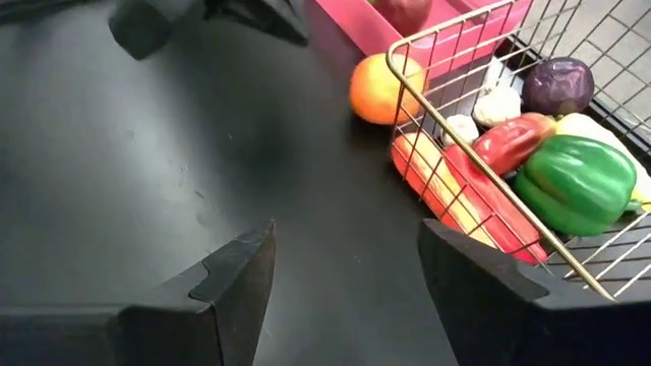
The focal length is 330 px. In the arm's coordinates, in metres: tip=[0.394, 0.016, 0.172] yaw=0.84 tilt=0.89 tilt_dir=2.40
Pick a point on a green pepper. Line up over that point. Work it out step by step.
Green pepper: at (575, 179)
Where the gripper would land: (333, 318)
Gap right in the picture ≈ 0.191 m
Gap up in the picture ≈ 0.096 m
Picture right, in the arm's axes = (cos(yaw), sin(yaw)) = (cos(0.84), sin(0.84)) = (0.667, 0.745)
Picture up, in the arm's axes = (-sin(yaw), cos(yaw)) = (-0.745, 0.667)
Move = gap right · picture right + gap up · picture up = 0.191 · (0.667, 0.745) + 0.096 · (-0.745, 0.667) = (0.056, 0.206) m
Target = tip + move = (0.394, 0.016) + (0.056, 0.206) = (0.450, 0.222) m
Distance to move = √(0.056² + 0.206²) = 0.213 m
Lined up before the move (within 0.02 m)? 0.213 ≥ 0.02, so no
